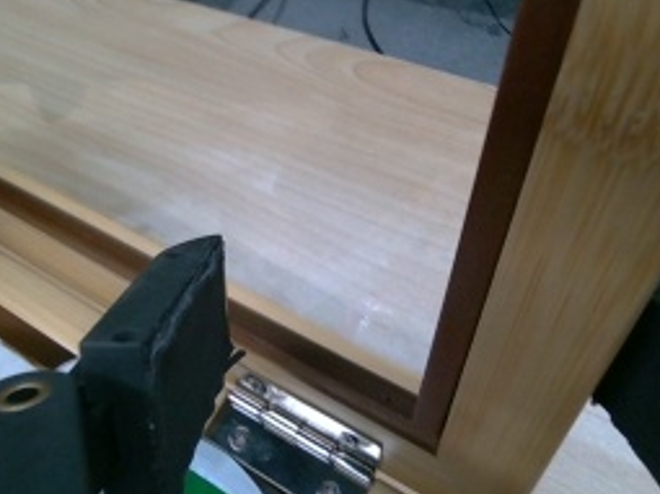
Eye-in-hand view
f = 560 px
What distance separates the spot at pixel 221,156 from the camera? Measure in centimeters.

27.0 cm.

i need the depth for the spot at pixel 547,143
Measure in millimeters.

61 mm.

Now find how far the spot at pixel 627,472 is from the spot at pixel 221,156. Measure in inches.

8.2 in.

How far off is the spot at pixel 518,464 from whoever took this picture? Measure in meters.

0.096 m.

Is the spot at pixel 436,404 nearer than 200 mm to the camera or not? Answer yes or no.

Yes.

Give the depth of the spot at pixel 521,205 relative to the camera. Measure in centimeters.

6.8 cm.

